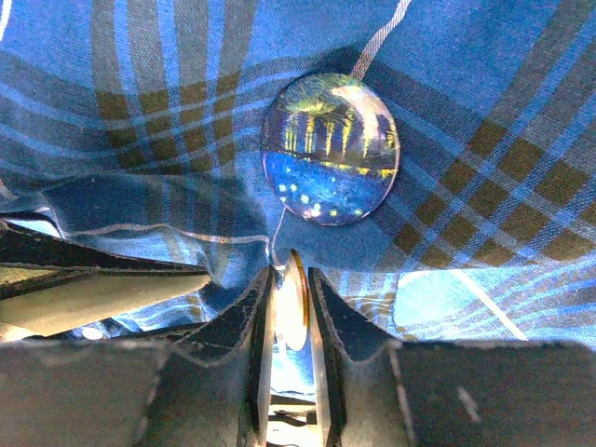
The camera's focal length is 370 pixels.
With fingers that open to 18 mm, is the brooch too wide for the gripper to close around it? Answer in JSON. Answer: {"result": true}
As seen in the frame, should the brooch be carried up or down to reach the thin tan disc? Answer in JSON. Answer: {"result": "down"}
